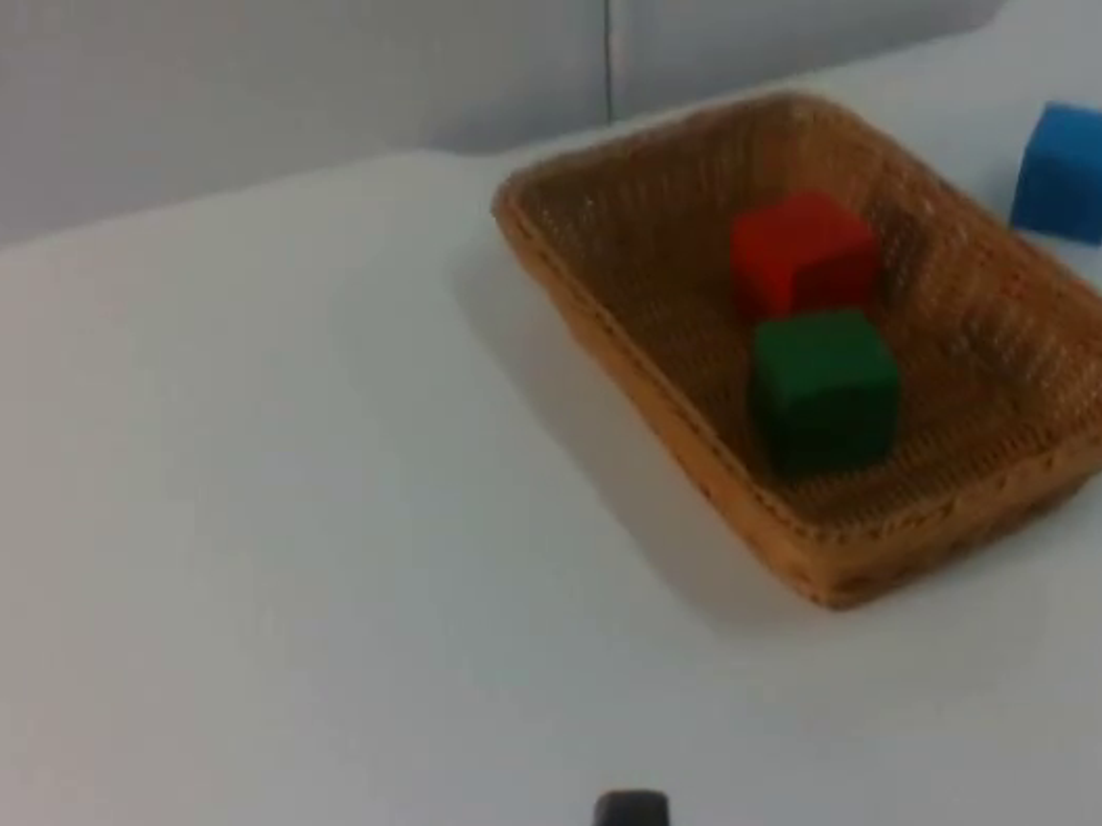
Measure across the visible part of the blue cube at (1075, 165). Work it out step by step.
True size ~ 6.4 cm
Opposite edges: (1055, 236), (1091, 111)
Size in the image = sqrt((1091 - 1055)**2 + (236 - 111)**2) = 130 px
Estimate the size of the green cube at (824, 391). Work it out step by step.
True size ~ 6.7 cm
Opposite edges: (815, 314), (834, 471)
Size in the image = sqrt((834 - 815)**2 + (471 - 314)**2) = 158 px
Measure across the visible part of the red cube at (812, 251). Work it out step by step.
True size ~ 6.6 cm
Opposite edges: (733, 263), (876, 243)
Size in the image = sqrt((876 - 733)**2 + (263 - 243)**2) = 144 px
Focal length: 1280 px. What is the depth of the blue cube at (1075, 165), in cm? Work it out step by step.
Distance = focal length * true size / size in the image = 1280 * 6.4 / 130 = 63.0 cm
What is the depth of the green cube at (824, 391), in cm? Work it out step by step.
Distance = focal length * true size / size in the image = 1280 * 6.7 / 158 = 54.3 cm
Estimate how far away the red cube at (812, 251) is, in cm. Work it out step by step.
Distance = focal length * true size / size in the image = 1280 * 6.6 / 144 = 58.7 cm
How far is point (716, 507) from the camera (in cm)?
54.8
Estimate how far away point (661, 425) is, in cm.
51.1
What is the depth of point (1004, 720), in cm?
47.5
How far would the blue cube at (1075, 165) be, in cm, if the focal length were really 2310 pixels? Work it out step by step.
Distance = focal length * true size / size in the image = 2310 * 6.4 / 130 = 113.7 cm
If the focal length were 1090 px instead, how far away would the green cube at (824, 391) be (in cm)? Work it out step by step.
Distance = focal length * true size / size in the image = 1090 * 6.7 / 158 = 46.2 cm
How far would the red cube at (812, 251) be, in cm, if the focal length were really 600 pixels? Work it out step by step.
Distance = focal length * true size / size in the image = 600 * 6.6 / 144 = 27.5 cm
